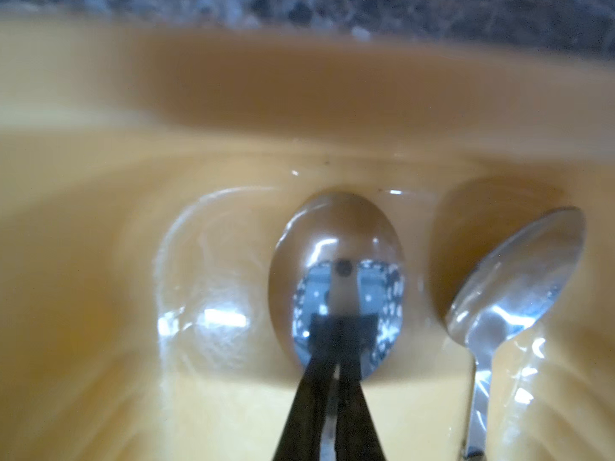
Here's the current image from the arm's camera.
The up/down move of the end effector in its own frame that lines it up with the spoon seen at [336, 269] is 4 cm up.
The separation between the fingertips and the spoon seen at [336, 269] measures 4 cm.
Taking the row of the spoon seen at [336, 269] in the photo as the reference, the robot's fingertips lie below it.
